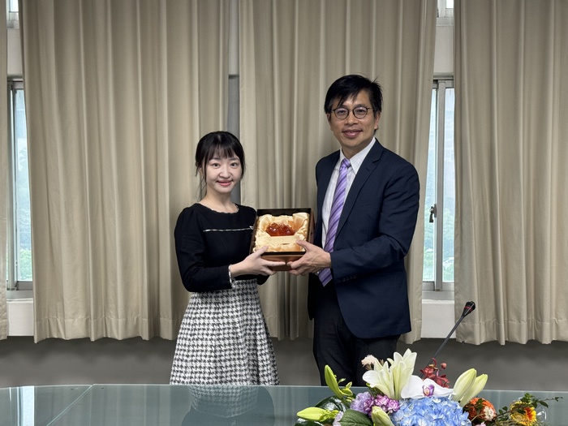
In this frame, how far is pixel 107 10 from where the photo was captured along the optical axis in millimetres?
2816

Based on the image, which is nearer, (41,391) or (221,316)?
(41,391)

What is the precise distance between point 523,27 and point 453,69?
0.36 m

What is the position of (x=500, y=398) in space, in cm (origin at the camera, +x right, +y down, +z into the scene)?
(55, 47, 147)

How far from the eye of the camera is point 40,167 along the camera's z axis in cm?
289

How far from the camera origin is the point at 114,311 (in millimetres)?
2885

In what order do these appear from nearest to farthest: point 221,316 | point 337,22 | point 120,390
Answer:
point 120,390
point 221,316
point 337,22

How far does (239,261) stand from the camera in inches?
93.2

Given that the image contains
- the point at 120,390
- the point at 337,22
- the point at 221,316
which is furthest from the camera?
the point at 337,22

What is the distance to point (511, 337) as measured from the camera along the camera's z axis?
2783 millimetres

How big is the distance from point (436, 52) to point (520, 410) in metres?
2.12

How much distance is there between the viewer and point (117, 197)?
9.36ft

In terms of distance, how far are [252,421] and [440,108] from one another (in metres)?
2.09

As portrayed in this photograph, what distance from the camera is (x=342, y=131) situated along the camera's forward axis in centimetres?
234

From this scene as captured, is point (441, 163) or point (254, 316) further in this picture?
point (441, 163)

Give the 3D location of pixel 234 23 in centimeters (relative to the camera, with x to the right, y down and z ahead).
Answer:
(-24, -93, 284)

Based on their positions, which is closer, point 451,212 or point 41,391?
point 41,391

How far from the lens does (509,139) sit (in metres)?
2.77

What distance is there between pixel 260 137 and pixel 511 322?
1.50 m

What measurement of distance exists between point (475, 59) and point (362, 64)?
527 millimetres

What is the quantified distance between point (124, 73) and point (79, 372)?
1565 millimetres

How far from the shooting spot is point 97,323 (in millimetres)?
2893

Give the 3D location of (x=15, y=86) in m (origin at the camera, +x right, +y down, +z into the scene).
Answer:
(-1.42, -0.67, 3.06)
